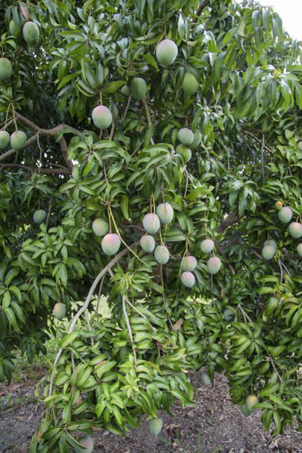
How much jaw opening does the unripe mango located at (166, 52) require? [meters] About 0.08 meters
